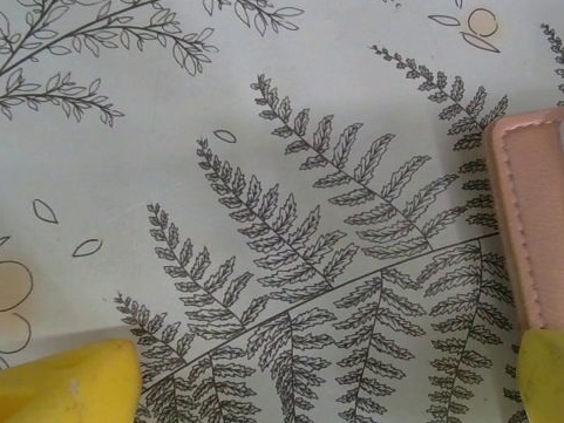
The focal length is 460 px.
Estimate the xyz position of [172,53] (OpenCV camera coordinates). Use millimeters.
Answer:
(-25, -36, 106)

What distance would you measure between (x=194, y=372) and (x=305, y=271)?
0.108 ft

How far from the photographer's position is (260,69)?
10.6 cm

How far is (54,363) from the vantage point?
8.4cm

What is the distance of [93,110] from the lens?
0.345ft

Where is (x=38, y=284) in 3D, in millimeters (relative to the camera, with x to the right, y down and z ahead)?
(-53, 16, 105)

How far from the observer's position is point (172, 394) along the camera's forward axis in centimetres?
10.4

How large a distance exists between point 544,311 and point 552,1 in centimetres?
7.6

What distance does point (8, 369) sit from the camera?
8.3 centimetres

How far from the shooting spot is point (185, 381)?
0.342 ft

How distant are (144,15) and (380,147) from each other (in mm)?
62

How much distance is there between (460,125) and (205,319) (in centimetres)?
7.4

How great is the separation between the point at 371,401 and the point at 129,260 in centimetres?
6.3

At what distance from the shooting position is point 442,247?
105 mm

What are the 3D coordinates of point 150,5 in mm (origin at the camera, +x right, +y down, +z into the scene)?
(-30, -48, 106)

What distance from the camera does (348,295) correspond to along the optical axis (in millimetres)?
105

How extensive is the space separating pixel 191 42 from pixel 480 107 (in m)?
0.070

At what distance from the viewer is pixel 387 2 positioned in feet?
0.347
